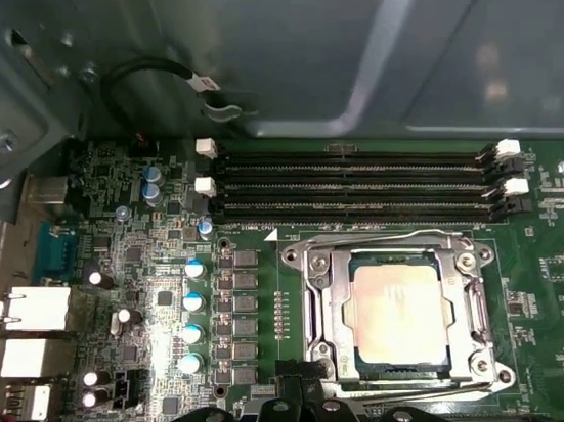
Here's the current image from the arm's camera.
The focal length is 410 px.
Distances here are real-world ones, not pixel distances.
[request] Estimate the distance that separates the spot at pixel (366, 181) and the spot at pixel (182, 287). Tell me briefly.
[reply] Estimated: 10.3cm.
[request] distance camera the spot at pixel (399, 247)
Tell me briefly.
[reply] Somewhere near 19.1cm.
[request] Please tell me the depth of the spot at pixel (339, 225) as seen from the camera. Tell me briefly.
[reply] It's about 19.9cm away.
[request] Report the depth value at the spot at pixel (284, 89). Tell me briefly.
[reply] 18.3cm or so.
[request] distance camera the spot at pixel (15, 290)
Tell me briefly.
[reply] Its depth is about 15.5cm.
